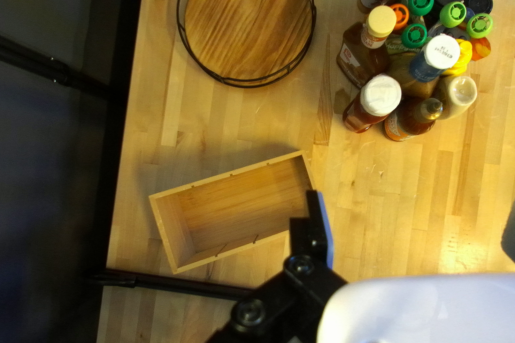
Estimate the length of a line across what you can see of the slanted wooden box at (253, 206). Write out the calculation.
Physical span ≈ 26.9 cm
Edges: (160, 235), (312, 188)
Span in pixels = √((312 - 160)² + (235 - 188)²) = 159 px
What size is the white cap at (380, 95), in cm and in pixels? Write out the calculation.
Physical span ≈ 5.8 cm
Edges: (365, 110), (396, 81)
Span in pixels = √((396 - 365)² + (110 - 81)²) = 42 px
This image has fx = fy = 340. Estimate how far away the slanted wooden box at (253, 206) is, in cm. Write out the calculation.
Distance from the camera = focal length · physical span / span in pixels = 340 · 26.9 / 159 = 57.5 cm
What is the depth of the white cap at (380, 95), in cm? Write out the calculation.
Distance from the camera = focal length · physical span / span in pixels = 340 · 5.8 / 42 = 47.0 cm
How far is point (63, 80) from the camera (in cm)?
66.3
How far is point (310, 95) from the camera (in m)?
0.617
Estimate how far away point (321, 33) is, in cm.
61.6
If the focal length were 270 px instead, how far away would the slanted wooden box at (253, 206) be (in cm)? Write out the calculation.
Distance from the camera = focal length · physical span / span in pixels = 270 · 26.9 / 159 = 45.7 cm
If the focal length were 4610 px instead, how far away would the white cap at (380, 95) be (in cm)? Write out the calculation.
Distance from the camera = focal length · physical span / span in pixels = 4610 · 5.8 / 42 = 636.6 cm
